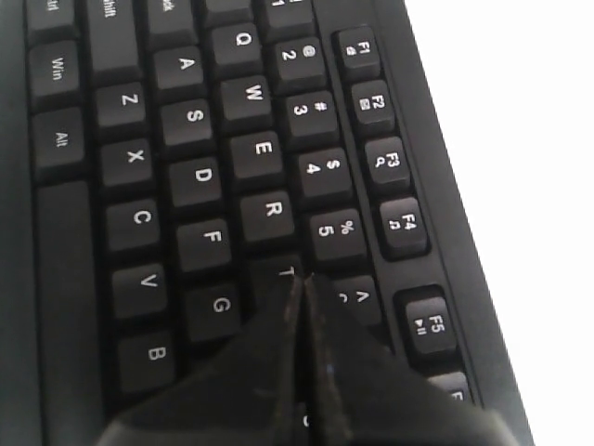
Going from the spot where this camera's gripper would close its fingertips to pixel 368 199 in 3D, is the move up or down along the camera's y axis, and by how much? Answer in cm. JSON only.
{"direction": "up", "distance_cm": 3.5}

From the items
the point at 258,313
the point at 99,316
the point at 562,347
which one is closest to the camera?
the point at 258,313

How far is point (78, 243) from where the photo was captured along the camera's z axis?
0.430ft

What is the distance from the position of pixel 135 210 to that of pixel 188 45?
57 mm

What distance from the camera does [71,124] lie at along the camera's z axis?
14.0cm

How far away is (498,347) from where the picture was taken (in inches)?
4.90

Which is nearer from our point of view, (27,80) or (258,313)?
(258,313)

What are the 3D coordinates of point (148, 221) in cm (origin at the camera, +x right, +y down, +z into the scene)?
(-4.2, 0.5, 13.2)

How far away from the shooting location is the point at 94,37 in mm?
147

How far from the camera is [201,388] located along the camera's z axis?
0.209ft

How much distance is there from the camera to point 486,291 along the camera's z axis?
12.9 centimetres

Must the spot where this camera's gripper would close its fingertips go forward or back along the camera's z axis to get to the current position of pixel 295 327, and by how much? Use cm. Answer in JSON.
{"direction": "back", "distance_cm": 3.0}

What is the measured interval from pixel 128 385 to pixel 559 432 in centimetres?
12.7

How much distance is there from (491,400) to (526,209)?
0.219 ft

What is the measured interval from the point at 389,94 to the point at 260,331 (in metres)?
0.089

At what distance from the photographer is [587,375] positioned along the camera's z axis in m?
0.144

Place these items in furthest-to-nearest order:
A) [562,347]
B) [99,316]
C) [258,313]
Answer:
[562,347]
[99,316]
[258,313]

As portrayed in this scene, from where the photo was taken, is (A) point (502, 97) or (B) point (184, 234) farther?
(A) point (502, 97)

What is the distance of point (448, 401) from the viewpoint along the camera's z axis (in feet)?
0.201

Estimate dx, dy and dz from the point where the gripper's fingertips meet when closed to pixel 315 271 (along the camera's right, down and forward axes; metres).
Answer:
(0.004, -0.015, 0.009)

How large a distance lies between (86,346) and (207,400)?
0.079 meters

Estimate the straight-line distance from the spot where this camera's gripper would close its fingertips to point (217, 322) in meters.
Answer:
0.024

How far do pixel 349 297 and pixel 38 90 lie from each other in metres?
0.114

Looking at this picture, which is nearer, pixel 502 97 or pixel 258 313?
pixel 258 313

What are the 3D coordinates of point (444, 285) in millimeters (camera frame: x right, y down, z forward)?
(42, 23, 129)

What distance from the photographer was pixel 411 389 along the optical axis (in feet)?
0.213

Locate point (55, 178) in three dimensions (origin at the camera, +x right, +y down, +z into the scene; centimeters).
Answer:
(-7.2, -0.8, 13.8)
